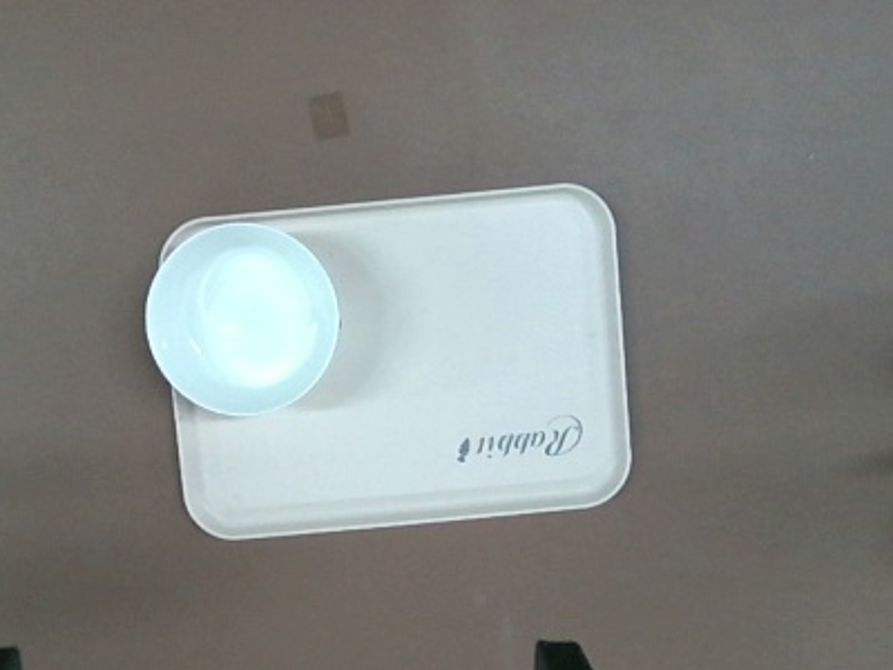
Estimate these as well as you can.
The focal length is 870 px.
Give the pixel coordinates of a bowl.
(244,318)
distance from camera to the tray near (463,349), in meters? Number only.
0.590
